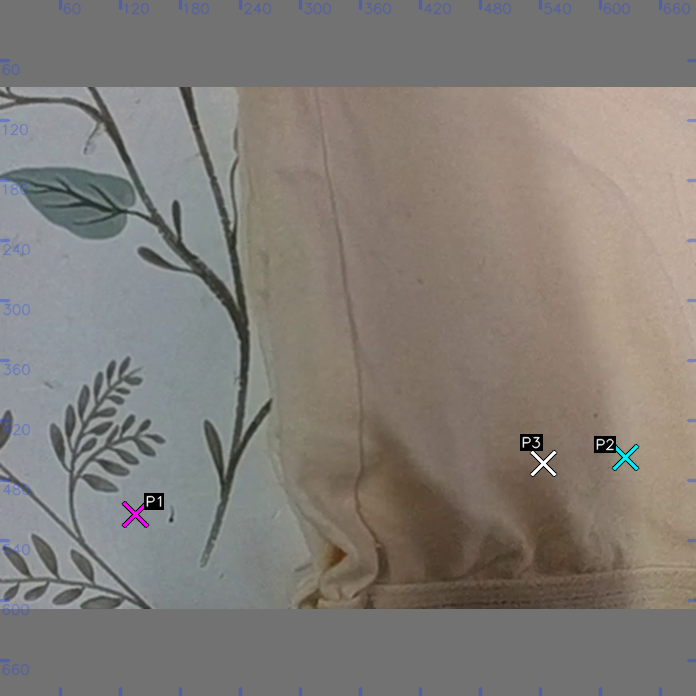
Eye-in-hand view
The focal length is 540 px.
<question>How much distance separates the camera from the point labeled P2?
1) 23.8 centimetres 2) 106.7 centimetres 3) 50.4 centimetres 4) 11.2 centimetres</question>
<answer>4</answer>
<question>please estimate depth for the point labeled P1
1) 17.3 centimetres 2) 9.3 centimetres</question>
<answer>2</answer>
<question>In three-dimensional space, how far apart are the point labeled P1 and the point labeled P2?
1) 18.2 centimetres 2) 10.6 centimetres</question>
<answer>2</answer>
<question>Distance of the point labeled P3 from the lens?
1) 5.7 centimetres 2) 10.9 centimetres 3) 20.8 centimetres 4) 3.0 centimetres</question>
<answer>2</answer>
